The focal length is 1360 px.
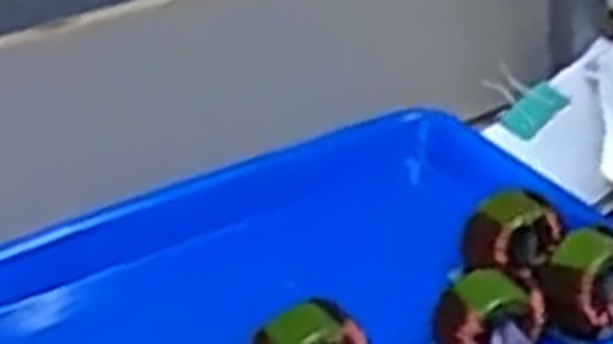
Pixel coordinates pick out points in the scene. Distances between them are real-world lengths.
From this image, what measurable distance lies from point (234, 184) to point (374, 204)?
8.2cm

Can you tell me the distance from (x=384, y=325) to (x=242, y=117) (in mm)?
141

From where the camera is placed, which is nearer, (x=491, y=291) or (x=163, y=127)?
(x=491, y=291)

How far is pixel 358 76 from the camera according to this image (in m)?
0.790

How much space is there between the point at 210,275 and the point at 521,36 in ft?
0.821

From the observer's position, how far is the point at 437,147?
30.65 inches

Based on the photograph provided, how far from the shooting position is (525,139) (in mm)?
790

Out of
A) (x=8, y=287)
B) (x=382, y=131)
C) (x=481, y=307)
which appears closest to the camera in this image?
(x=481, y=307)

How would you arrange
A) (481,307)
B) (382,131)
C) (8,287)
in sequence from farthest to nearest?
(382,131)
(8,287)
(481,307)

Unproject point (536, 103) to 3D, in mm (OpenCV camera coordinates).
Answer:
(136, -41, 796)

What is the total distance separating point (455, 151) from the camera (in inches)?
30.78

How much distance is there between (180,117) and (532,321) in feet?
0.826

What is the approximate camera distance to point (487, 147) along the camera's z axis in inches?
30.89

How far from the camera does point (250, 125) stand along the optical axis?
0.774 meters

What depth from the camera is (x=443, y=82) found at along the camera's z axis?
0.823 meters

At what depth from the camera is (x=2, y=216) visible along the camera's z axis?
0.740 m

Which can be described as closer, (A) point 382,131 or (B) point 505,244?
(B) point 505,244

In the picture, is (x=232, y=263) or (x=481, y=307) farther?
(x=232, y=263)

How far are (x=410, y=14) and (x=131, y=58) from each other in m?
0.170

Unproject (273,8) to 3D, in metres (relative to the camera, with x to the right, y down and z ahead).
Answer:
(-0.017, -0.085, 0.721)

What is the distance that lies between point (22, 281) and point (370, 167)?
200 mm

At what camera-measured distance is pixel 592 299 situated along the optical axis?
0.601 m

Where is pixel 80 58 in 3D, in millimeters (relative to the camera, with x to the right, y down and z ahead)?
(-110, -55, 683)
